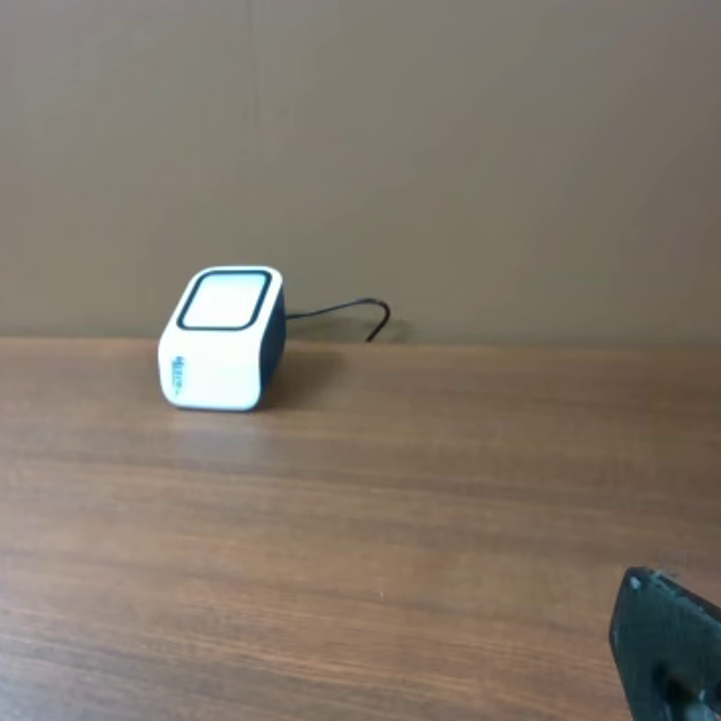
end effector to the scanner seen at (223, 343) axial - 16.1 inches.
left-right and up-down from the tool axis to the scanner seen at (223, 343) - 2.5 inches to the left / 5.3 inches down.
